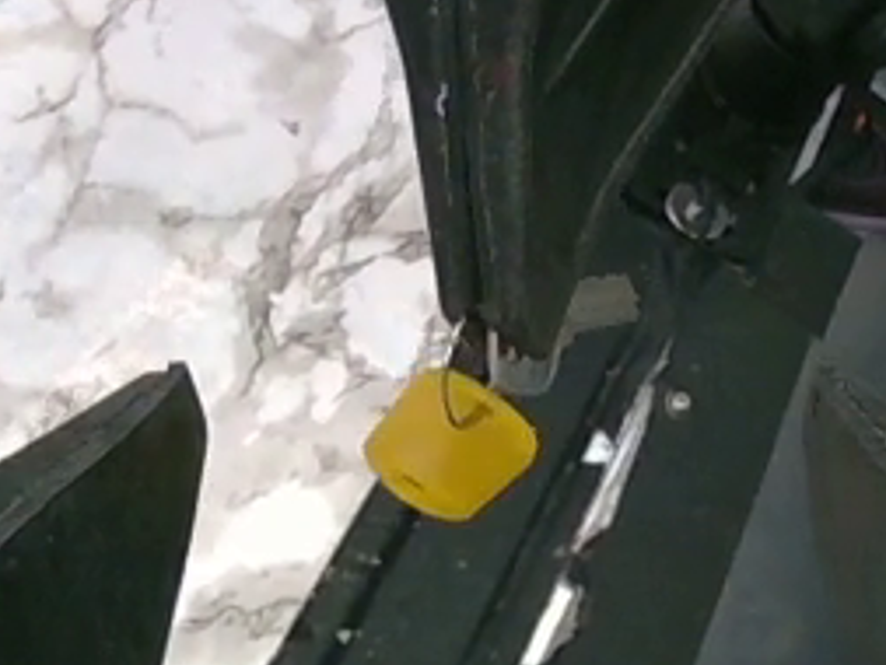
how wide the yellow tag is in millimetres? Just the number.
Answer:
22
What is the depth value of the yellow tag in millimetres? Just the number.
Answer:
203
